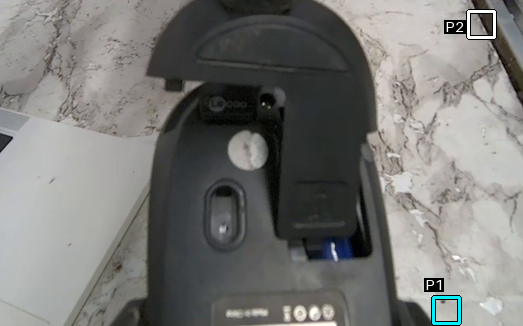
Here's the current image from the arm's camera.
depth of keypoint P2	25.0 centimeters
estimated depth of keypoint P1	16.1 centimeters
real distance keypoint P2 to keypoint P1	18.4 centimeters
